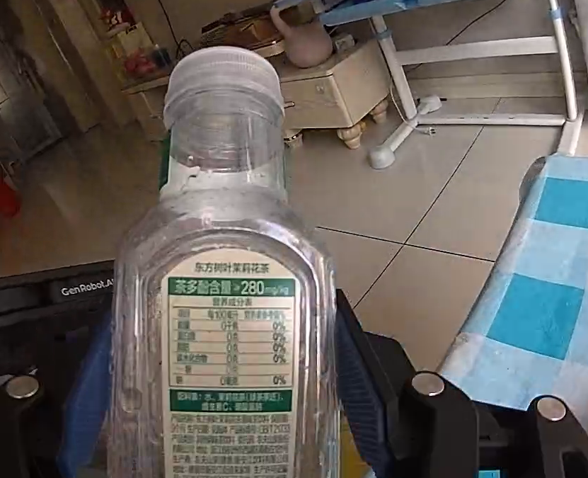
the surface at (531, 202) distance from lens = 12.0 in.
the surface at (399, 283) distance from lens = 36.1 in.
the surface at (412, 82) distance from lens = 62.3 in.
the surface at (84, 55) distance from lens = 134.0 in.
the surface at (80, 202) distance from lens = 90.8 in.
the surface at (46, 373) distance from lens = 3.0 in.
